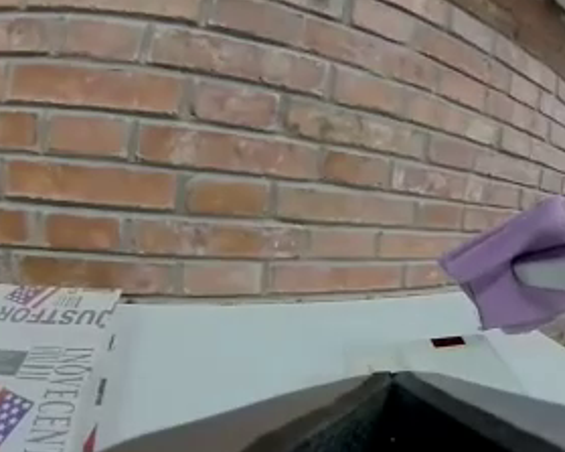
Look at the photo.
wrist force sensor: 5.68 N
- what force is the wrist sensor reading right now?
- the wrist sensor is reading 5.68 N.
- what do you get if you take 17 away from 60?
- 60 minus 17 is 43.
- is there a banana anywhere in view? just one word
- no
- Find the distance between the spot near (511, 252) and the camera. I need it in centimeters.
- Roughly 20.5 cm from the viewpoint.
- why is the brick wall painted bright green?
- it isn't green, it's reddish-brown
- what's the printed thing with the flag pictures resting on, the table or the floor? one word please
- table
